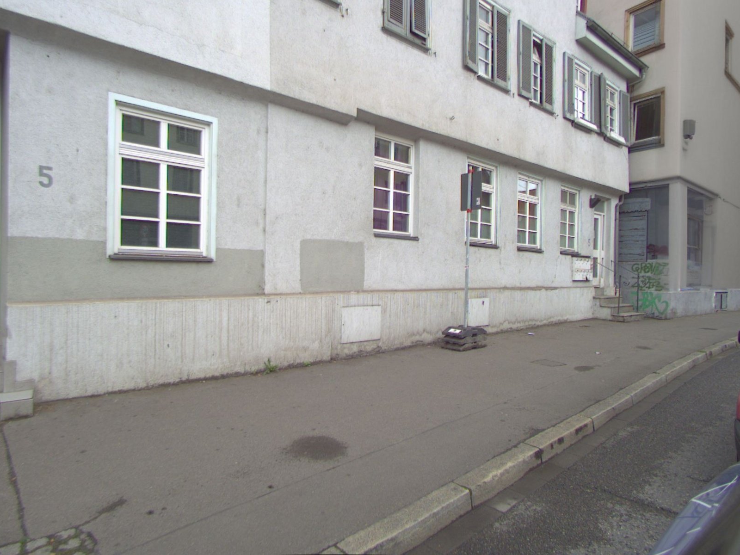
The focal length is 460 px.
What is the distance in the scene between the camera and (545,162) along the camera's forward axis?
1063 centimetres

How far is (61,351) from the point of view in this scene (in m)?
4.24

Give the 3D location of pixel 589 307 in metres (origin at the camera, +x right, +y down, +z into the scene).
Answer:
(5.89, 0.77, 12.84)

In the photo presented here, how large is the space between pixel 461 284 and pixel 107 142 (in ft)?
21.1

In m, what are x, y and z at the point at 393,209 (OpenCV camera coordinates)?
(0.40, -1.12, 7.82)

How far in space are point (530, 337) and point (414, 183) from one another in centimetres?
369

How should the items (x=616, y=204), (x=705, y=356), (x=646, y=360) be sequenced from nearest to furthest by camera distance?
(x=646, y=360) < (x=705, y=356) < (x=616, y=204)

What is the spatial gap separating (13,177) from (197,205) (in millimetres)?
1816

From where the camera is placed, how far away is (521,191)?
10617 mm

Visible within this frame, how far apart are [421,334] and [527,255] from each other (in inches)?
158

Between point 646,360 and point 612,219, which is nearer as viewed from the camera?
point 646,360

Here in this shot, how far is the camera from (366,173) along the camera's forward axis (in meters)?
7.18

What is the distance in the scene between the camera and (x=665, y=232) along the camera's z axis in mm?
14001

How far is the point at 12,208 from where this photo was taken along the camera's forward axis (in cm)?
412

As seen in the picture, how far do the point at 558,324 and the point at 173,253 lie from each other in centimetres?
900

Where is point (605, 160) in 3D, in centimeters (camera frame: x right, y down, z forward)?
(634, -306, 1289)

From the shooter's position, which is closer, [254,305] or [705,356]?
[254,305]

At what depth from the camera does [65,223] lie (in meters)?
4.41

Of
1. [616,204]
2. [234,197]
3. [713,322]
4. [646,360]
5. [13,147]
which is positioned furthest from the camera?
[616,204]

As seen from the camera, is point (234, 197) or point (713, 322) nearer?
point (234, 197)

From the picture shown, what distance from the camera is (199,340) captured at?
518cm

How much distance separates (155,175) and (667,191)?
46.6 feet

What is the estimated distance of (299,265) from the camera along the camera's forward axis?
632 centimetres
